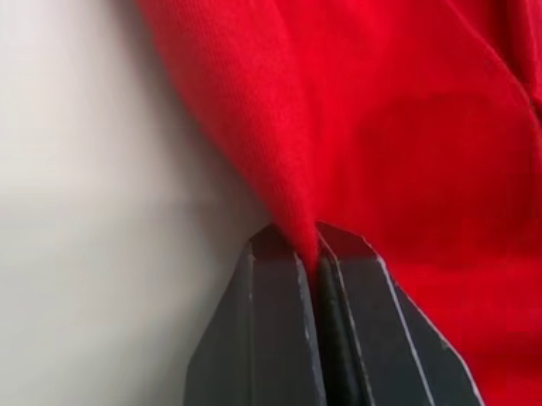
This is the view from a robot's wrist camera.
depth of the surface at <275, 11>
Roughly is fine. -> roughly 95 millimetres
Please report the distance between the lens and the surface at <184, 308>. Roughly is fine. -> roughly 87 millimetres
Given the surface at <170, 226> and the surface at <460, 42>, return the one farther from the camera. -> the surface at <460, 42>
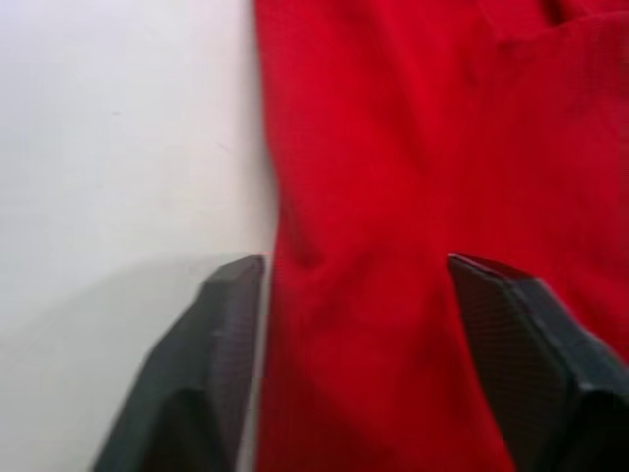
depth of the surface at <336, 207>
Roughly is fine. -> roughly 92 millimetres
Please report the distance between the lens and the surface at <262, 432>. Roughly is fine. -> roughly 82 millimetres
Given the surface at <560, 275> and the surface at <182, 350>, return the one farther from the camera. -> the surface at <560, 275>
